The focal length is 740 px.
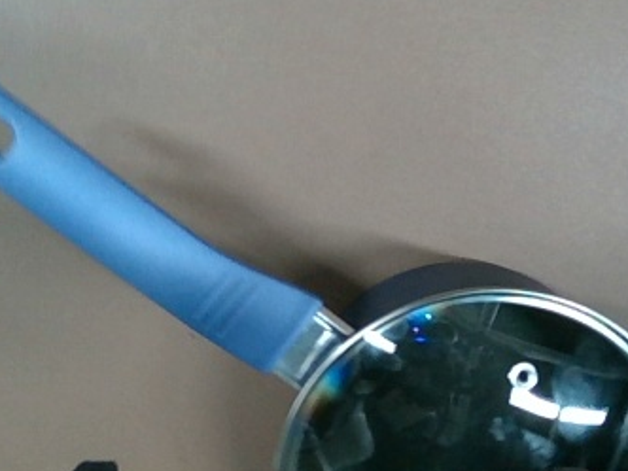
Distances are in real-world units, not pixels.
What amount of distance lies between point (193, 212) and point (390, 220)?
0.315ft

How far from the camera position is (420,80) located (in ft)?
1.14

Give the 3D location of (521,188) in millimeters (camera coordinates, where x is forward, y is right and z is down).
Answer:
(353, 102, -23)

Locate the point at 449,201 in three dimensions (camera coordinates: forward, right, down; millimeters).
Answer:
(356, 67, -17)

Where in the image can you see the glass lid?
(528,413)

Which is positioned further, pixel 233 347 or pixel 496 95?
pixel 496 95

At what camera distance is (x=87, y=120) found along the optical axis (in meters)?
0.36

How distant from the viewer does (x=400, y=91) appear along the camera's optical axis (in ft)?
1.15

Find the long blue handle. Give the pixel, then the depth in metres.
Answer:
(122, 237), 0.270 metres

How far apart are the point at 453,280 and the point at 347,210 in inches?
2.78

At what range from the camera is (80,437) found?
0.39 m

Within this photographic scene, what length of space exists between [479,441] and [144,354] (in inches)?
6.84

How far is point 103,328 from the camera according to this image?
1.242 ft

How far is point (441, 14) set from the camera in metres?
0.34

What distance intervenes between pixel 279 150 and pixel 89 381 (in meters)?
0.15

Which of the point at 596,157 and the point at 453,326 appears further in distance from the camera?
the point at 596,157

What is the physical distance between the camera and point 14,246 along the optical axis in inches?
14.73

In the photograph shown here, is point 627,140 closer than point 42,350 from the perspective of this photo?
Yes

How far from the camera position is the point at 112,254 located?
0.27 metres
